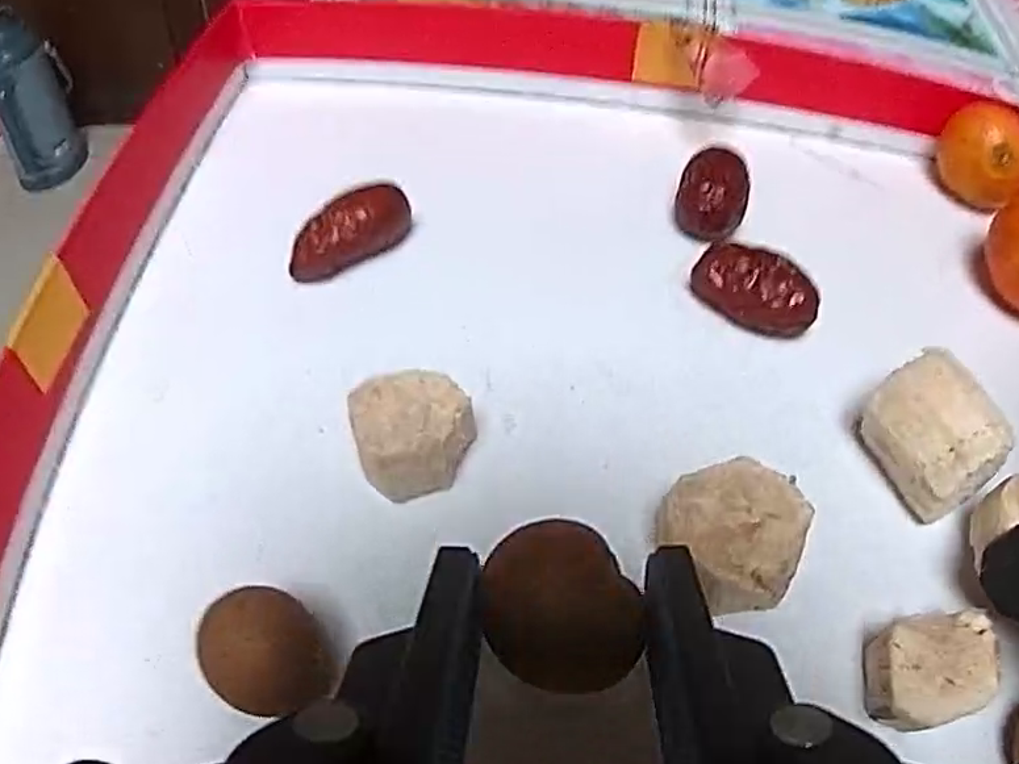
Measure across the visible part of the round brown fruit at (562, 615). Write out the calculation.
Actual size ≈ 2.5 cm
Opposite edges: (562, 520), (562, 694)
Size in the image = 694 − 520 = 174 px
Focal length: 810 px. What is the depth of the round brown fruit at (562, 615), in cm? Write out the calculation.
Distance from the camera = focal length × actual size / size in the image = 810 × 2.5 / 174 = 11.6 cm
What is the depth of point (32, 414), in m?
0.138
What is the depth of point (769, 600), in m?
0.137
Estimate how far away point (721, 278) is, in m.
0.178
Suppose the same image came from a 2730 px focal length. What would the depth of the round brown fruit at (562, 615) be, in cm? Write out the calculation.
Distance from the camera = focal length × actual size / size in the image = 2730 × 2.5 / 174 = 39.2 cm
